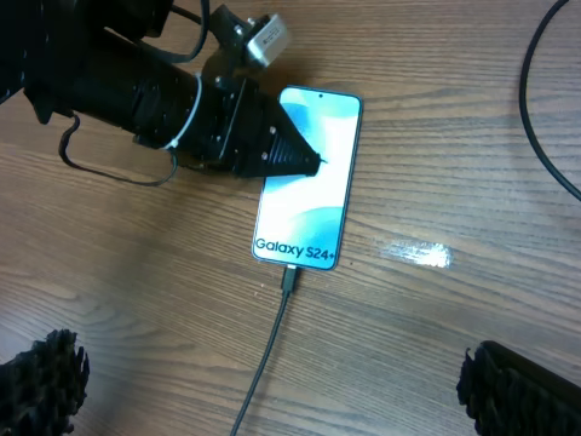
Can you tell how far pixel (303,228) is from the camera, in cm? 36cm
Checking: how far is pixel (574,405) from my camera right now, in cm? 7cm
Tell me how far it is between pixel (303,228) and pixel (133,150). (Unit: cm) 24cm
